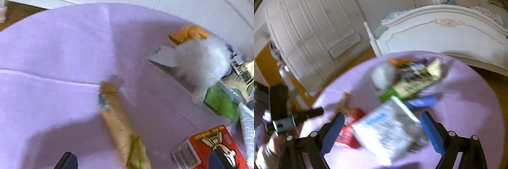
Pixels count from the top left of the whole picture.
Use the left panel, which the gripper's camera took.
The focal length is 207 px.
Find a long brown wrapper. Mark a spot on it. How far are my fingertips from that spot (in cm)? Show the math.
Where the fingertips would meet: at (142, 154), depth ≈ 13.1 cm
Long brown wrapper: at (128, 141), depth ≈ 15.1 cm
Ahead = object depth - fingertip depth = 15.1 - 13.1 = 2.0 cm
Right of the fingertips ≈ -1.0 cm
Down from the fingertips ≈ -0.5 cm
Straight-line distance = √(ahead² + right² + down²) = √(2.0² + (-1.0)² + (-0.5)²) = 2.3 cm
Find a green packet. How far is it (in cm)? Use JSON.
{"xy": [221, 100], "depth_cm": 22.2}
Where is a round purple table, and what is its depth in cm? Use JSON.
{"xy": [30, 85], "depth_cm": 14.7}
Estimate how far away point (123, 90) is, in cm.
18.4
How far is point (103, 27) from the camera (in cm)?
22.9
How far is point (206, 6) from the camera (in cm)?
84.1
